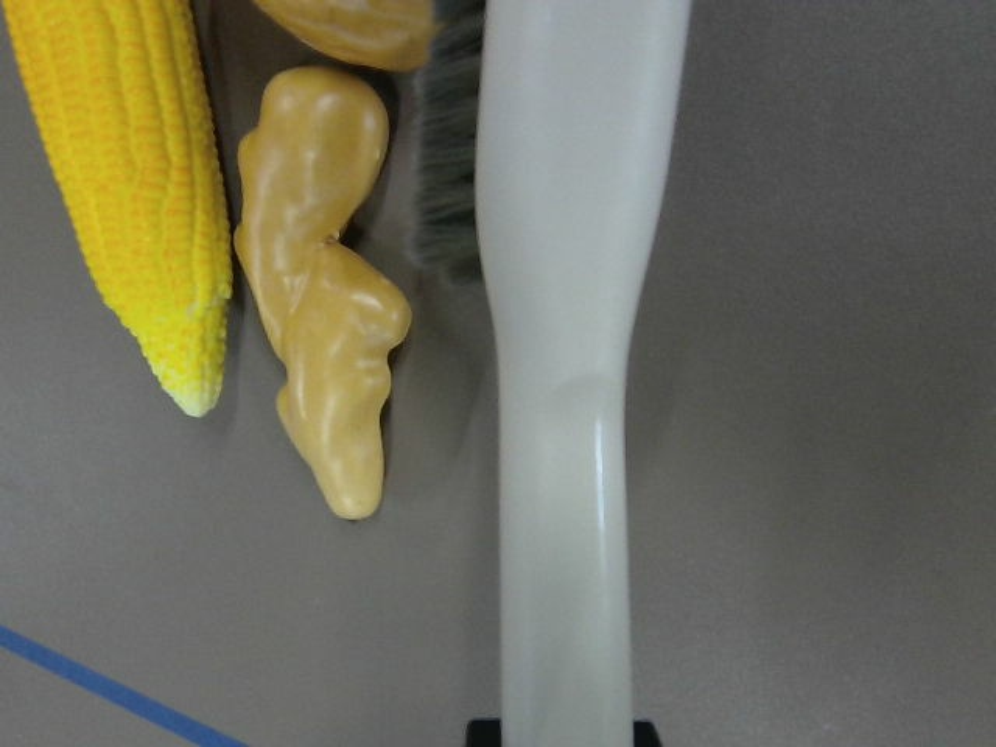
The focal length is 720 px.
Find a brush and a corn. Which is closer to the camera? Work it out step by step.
Brush: at (579, 73), depth ≈ 10.5 cm
Corn: at (112, 77), depth ≈ 21.9 cm
Compare the depths: 10.5 < 21.9
Closer to the camera: brush
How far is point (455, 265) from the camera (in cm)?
13.6
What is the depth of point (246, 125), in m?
0.241
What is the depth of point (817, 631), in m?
0.207
